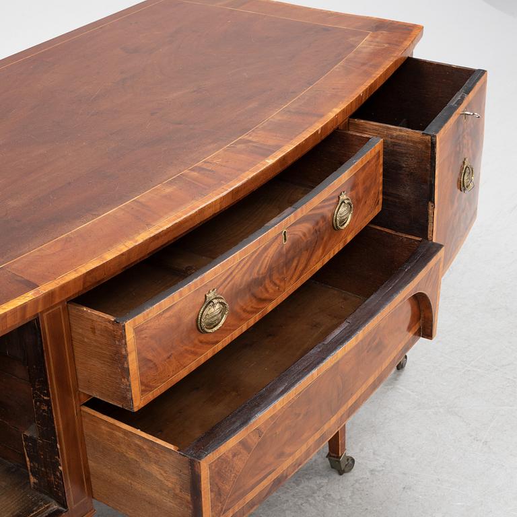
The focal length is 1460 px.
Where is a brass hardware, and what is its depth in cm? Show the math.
Position in the image: (212, 312)
Opposite edges: (205, 333), (216, 289)
Size in the image = sqrt((216 - 205)^2 + (333 - 289)^2) = 45 px
Real size: about 7.0 cm
Distance = focal length * real size / size in the image = 1460 * 7.0 / 45 = 227.1 cm
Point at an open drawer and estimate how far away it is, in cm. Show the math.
Position in the image: (222, 273)
Opposite edges: (79, 381), (381, 155)
Size in the image = sqrt((381 - 79)^2 + (381 - 155)^2) = 377 px
Real size: about 61.1 cm
Distance = focal length * real size / size in the image = 1460 * 61.1 / 377 = 236.6 cm
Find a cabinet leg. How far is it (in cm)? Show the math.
Position in the image: (339, 453)
Opposite edges: (336, 432), (342, 474)
Size in the image = sqrt((342 - 336)^2 + (474 - 432)^2) = 42 px
Real size: about 8.1 cm
Distance = focal length * real size / size in the image = 1460 * 8.1 / 42 = 281.6 cm
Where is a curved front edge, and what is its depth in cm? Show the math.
Position in the image: (316, 392)
Opposite edges: (198, 507), (441, 269)
Size in the image = sqrt((441 - 198)^2 + (507 - 269)^2) = 340 px
Real size: about 55.2 cm
Distance = focal length * real size / size in the image = 1460 * 55.2 / 340 = 237.0 cm
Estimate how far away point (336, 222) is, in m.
2.518
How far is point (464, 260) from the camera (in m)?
3.485
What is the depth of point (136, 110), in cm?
263.4
